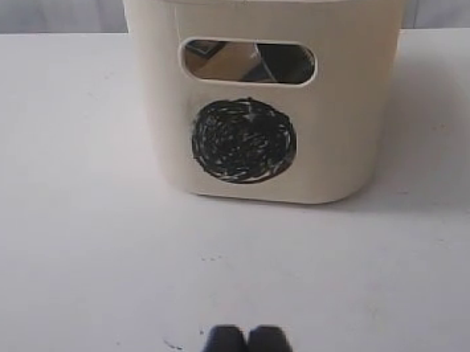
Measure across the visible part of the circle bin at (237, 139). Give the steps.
Real size: about 15.3 cm
Opposite edges: (138, 57), (393, 57)
Size in the image = 393 - 138 = 255 px
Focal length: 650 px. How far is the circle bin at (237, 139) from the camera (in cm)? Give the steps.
Distance = focal length * real size / size in the image = 650 * 15.3 / 255 = 39.0 cm
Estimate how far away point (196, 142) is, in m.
0.413
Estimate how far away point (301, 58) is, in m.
0.379
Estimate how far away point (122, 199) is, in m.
0.451
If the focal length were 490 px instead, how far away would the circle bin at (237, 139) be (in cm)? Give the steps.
Distance = focal length * real size / size in the image = 490 * 15.3 / 255 = 29.4 cm
